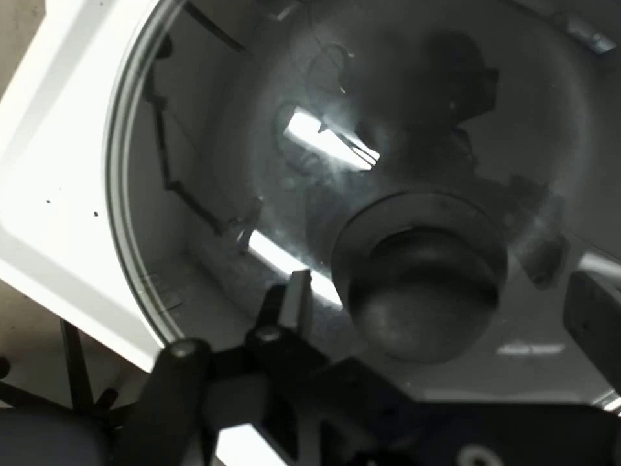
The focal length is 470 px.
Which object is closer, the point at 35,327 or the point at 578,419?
the point at 578,419

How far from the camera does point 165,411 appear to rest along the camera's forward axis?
94 millimetres

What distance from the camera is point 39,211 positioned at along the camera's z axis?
14.11 inches

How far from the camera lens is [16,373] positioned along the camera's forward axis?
5.303 feet

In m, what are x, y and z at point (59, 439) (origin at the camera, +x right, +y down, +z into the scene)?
(-0.534, 0.442, 1.063)

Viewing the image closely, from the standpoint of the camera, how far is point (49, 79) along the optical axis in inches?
11.56

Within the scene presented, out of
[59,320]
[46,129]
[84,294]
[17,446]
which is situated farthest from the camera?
[59,320]

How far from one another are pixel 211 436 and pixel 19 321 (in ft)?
5.46

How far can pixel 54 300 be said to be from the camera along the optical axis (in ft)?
1.18

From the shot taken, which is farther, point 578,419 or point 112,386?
point 112,386

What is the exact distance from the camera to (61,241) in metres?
0.37

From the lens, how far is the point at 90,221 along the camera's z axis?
35.7cm

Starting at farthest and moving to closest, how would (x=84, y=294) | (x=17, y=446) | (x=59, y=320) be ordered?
(x=59, y=320) → (x=17, y=446) → (x=84, y=294)

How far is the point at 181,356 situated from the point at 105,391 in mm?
1675

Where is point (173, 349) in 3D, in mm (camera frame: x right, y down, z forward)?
(-31, 26, 111)

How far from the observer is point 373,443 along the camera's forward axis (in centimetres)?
8.0

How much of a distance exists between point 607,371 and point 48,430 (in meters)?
1.20

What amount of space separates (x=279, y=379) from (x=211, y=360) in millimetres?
18

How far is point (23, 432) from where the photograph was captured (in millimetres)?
1046

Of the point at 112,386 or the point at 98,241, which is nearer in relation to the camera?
the point at 98,241

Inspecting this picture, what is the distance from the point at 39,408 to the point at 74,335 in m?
0.39

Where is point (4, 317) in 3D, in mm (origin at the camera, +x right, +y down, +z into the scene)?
(-922, 256, 1520)

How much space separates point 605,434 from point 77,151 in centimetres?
33.9
